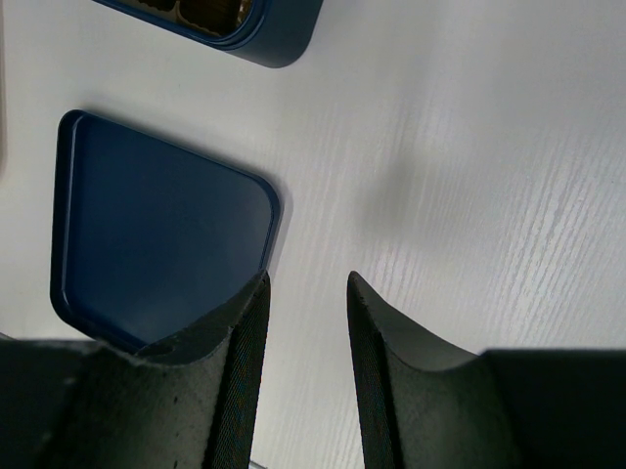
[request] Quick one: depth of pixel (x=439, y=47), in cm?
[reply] Somewhere near 19.1 centimeters.
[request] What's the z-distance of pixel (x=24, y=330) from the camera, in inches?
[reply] Close to 14.8 inches.
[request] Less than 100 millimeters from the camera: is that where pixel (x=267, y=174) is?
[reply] No
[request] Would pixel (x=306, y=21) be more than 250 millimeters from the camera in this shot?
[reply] No
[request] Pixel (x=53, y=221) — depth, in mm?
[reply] About 307 millimeters from the camera.
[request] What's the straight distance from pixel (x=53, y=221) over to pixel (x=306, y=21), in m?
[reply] 0.255 meters or so.
